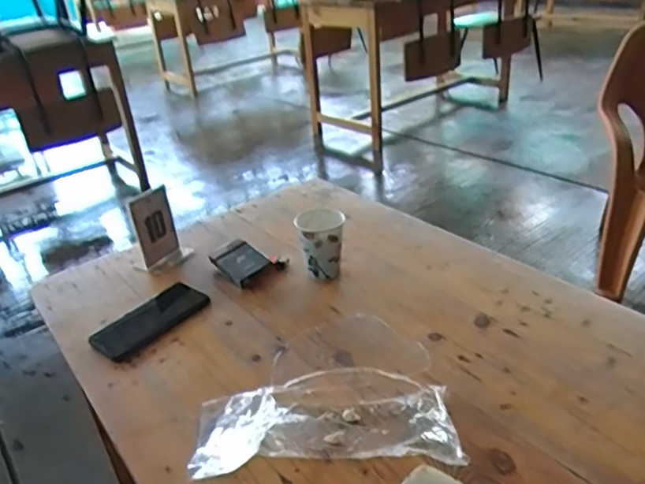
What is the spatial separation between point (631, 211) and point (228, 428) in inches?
56.49

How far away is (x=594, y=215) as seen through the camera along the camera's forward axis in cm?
222.7

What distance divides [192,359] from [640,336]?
55.8cm

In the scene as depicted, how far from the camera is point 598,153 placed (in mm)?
2635

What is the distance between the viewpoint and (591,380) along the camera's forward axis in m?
0.625

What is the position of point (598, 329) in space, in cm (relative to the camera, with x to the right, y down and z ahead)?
(34.0, 10.7, 69.8)

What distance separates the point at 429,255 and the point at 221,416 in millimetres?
424

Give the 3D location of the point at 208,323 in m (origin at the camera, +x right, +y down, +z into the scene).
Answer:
(-0.158, 0.113, 0.785)

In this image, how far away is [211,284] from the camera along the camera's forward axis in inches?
34.50

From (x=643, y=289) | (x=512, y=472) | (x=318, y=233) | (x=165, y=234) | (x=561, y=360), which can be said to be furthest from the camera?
(x=643, y=289)

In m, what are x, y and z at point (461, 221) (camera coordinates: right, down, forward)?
(0.559, -0.081, 2.274)

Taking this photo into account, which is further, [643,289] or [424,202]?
[424,202]

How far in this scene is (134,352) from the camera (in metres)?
0.744

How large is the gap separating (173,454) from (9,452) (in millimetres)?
1081

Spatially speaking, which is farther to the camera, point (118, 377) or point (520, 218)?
point (520, 218)

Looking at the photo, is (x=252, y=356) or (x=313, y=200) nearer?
(x=252, y=356)

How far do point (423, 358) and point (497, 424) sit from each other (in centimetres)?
11.0

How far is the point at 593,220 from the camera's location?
7.221 feet

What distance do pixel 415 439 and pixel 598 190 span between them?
2.188m

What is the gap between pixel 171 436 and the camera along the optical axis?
619 millimetres

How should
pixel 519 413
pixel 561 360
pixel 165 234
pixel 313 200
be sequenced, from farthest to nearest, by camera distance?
pixel 313 200
pixel 165 234
pixel 561 360
pixel 519 413

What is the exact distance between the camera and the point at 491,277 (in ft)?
2.682

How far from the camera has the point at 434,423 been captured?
558mm
